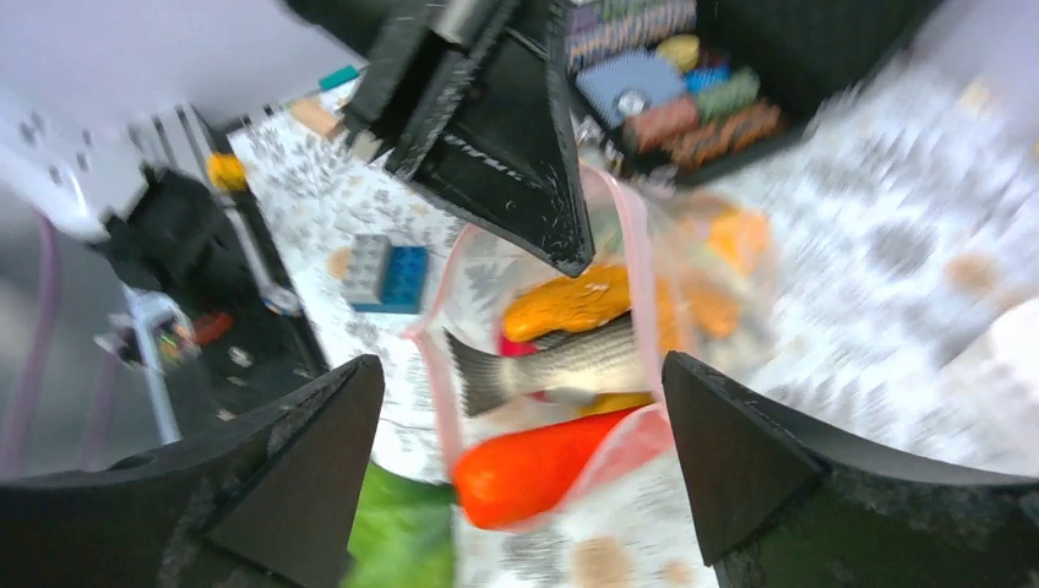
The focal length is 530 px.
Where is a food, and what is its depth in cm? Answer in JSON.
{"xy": [517, 472], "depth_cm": 26.2}
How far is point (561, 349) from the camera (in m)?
0.289
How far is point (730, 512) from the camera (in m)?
0.102
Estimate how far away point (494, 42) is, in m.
0.160
